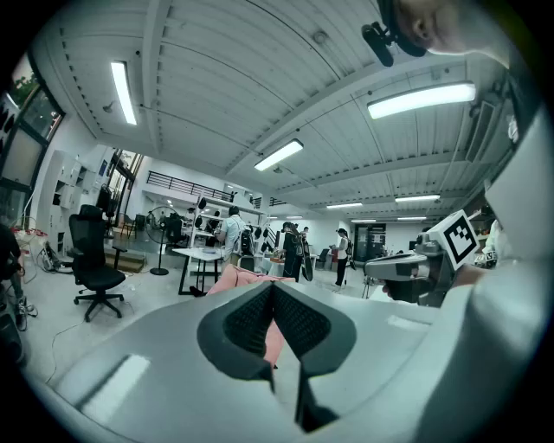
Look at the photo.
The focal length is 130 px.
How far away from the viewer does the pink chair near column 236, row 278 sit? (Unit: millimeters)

1070

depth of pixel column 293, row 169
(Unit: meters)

3.165

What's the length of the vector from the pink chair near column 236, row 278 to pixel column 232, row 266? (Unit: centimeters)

11.6

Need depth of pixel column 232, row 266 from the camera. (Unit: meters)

1.131

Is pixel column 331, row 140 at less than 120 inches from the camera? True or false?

True.

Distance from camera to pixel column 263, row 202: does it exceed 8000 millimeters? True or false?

False.

